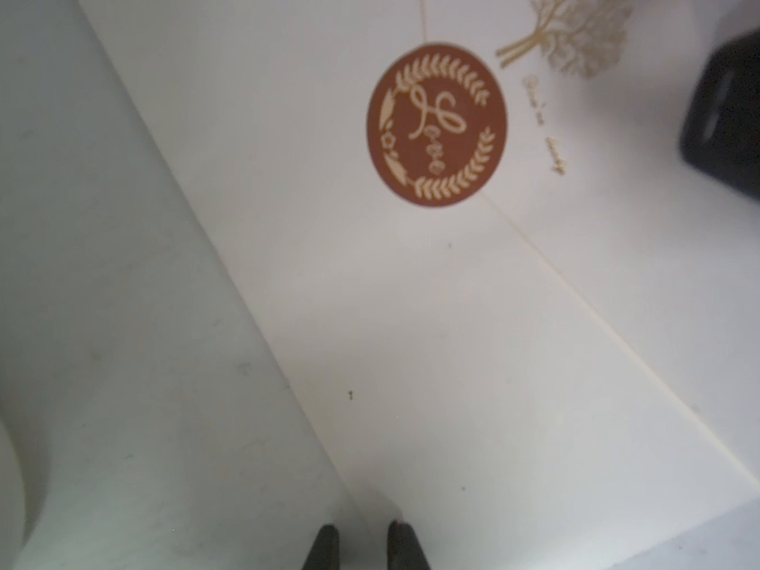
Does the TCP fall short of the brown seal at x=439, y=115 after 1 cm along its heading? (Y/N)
Y
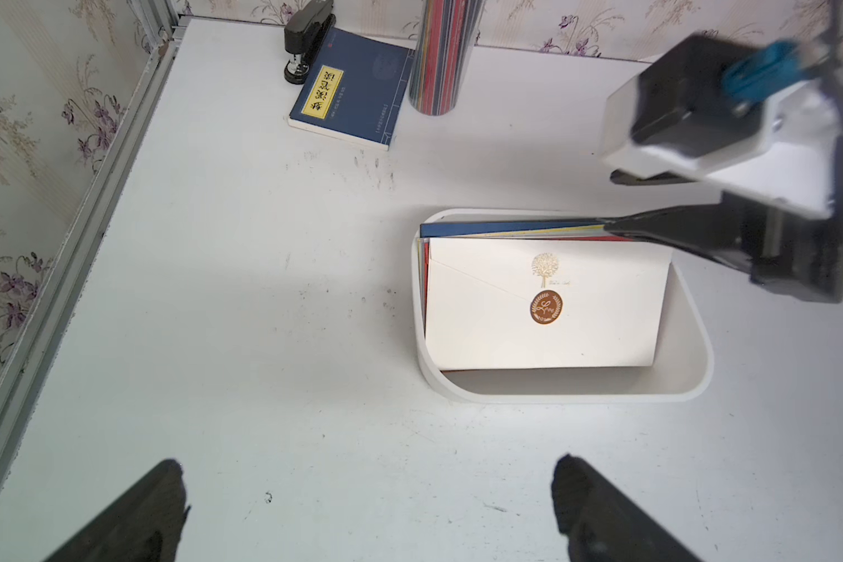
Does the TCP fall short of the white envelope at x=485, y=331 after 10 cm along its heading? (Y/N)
Y
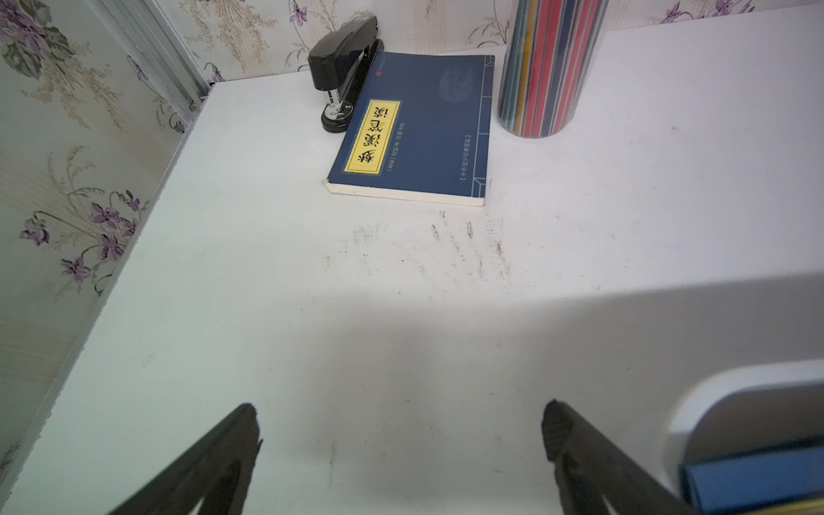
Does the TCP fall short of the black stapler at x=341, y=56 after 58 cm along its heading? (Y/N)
N
